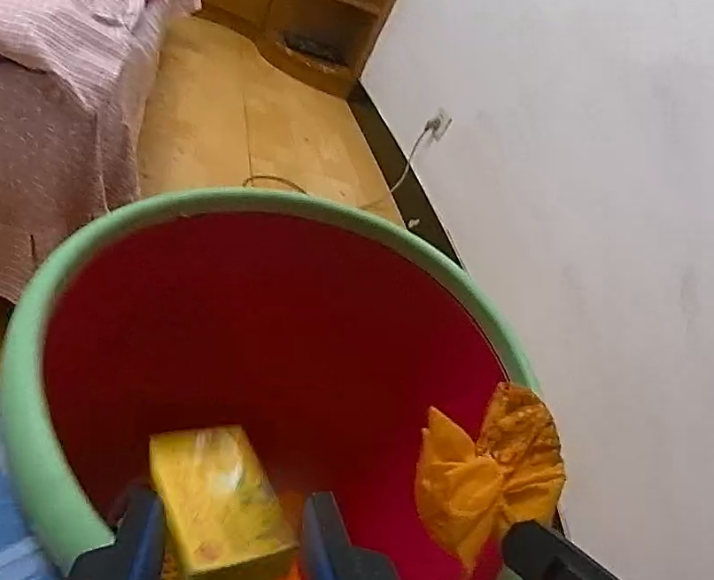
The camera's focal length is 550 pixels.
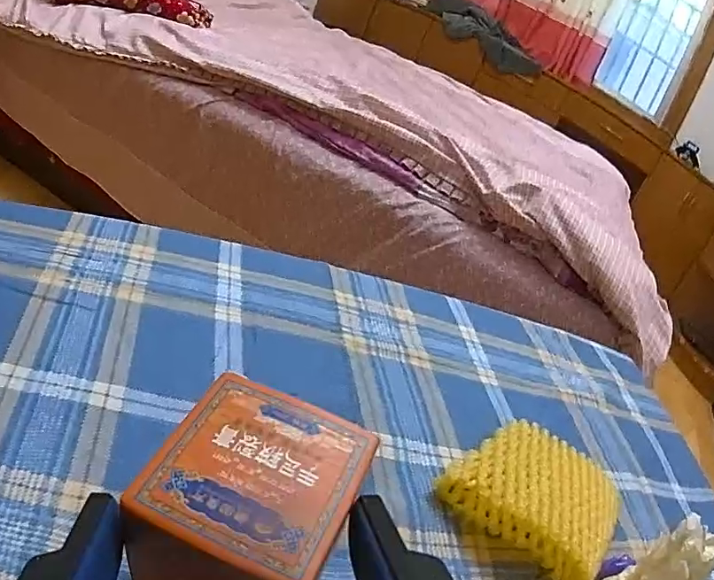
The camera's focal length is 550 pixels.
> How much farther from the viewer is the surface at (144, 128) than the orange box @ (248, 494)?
91.4 centimeters
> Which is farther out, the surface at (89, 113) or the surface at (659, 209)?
The surface at (659, 209)
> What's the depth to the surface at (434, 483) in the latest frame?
21.6 centimeters
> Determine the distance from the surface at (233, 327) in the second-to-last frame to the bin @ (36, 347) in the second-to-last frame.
16.6 centimeters
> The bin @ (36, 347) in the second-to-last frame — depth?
15.3 centimeters
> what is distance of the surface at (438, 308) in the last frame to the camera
34.6 centimeters
